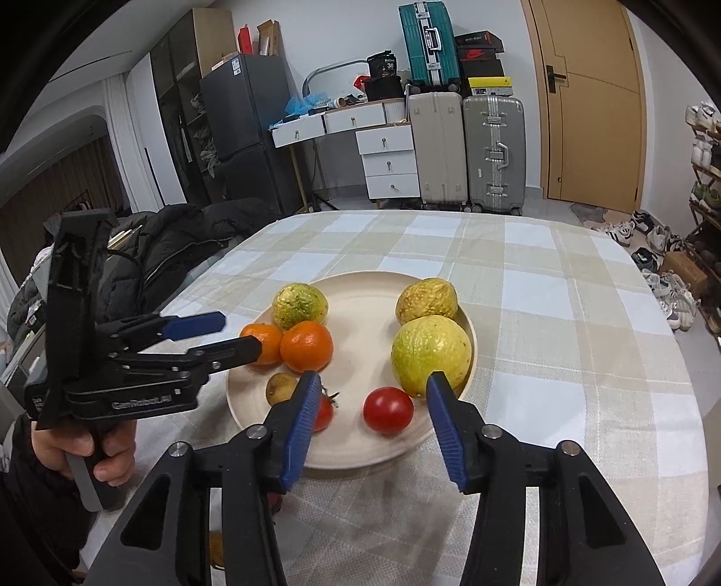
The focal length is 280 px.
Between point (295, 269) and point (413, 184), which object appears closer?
point (295, 269)

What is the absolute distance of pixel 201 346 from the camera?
0.151 metres

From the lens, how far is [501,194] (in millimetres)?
1352

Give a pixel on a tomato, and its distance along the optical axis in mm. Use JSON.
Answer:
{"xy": [387, 410], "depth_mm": 156}

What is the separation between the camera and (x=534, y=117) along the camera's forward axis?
1302 mm

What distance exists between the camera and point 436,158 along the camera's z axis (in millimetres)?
1388

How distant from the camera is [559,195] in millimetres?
1589

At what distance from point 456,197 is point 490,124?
19.90 inches

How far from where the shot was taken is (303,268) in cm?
36.8

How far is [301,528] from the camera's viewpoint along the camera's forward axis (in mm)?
126

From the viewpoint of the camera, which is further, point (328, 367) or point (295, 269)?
point (295, 269)

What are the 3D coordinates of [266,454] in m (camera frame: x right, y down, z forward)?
(-0.032, 0.042, 0.069)

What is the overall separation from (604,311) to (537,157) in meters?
1.923

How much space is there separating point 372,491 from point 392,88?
179.5 cm

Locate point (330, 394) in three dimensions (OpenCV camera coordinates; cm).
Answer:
(-3.3, 6.2, 20.1)

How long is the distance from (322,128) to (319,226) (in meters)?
1.380

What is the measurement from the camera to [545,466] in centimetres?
6.3

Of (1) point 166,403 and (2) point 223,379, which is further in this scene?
(2) point 223,379
